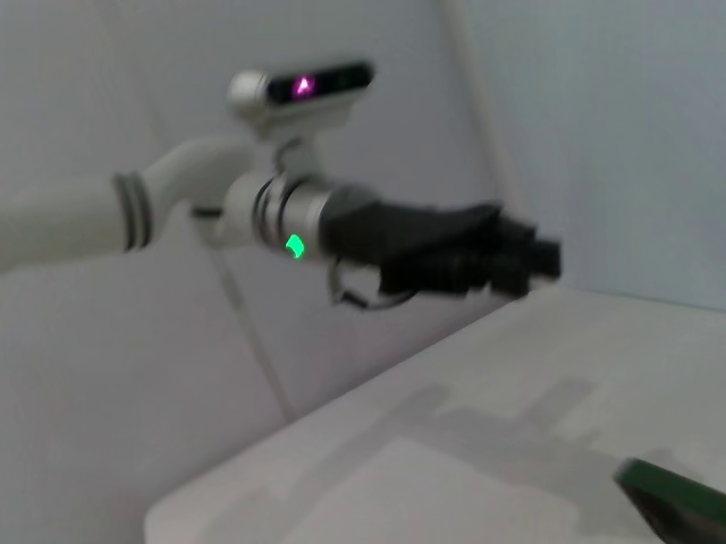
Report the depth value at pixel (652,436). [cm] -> Looks like 55.4cm.
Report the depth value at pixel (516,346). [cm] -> Looks like 81.5cm.
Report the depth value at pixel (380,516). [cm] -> Looks like 60.4cm.
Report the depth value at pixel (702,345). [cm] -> Looks like 65.5cm.
